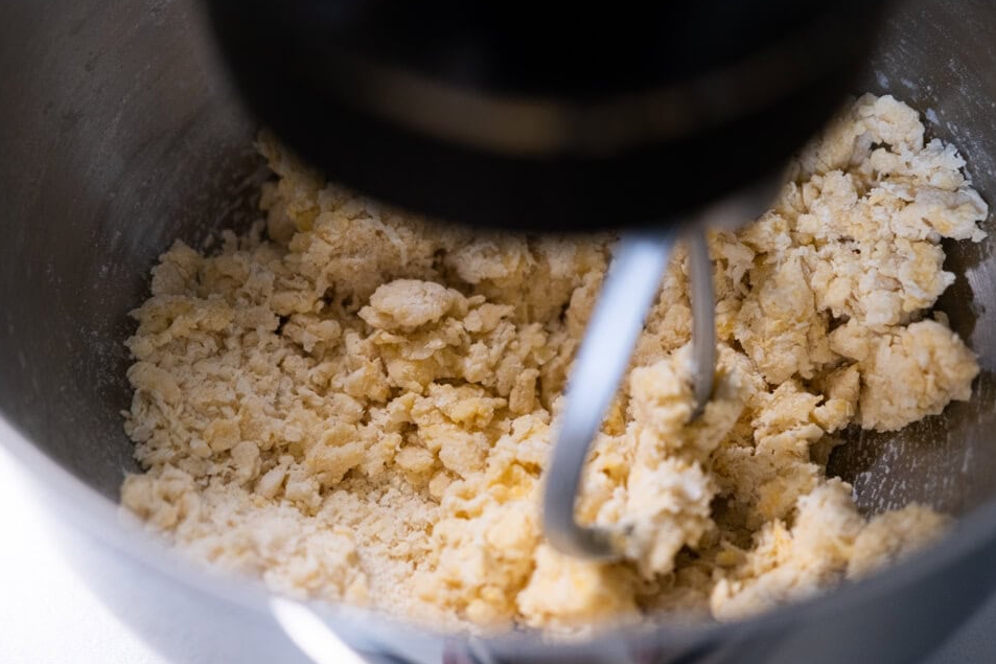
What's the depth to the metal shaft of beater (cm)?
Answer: 29 cm
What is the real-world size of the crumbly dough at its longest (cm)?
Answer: 18 cm
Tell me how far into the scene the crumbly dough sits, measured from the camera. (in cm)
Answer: 37 cm
